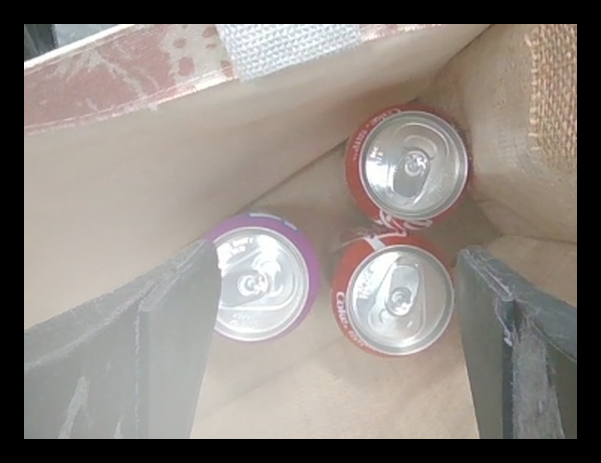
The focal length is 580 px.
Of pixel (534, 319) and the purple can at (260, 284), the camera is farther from the purple can at (260, 284).
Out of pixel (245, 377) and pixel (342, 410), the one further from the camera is pixel (245, 377).
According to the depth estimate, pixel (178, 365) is 12.1 centimetres from the camera.
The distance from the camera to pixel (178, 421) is 12.4 centimetres.
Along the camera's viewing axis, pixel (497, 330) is 10.6 centimetres out.
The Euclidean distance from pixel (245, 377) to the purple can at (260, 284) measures 13.5 centimetres.
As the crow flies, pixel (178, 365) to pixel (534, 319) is 7.0 centimetres.
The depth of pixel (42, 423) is 7.1 centimetres.
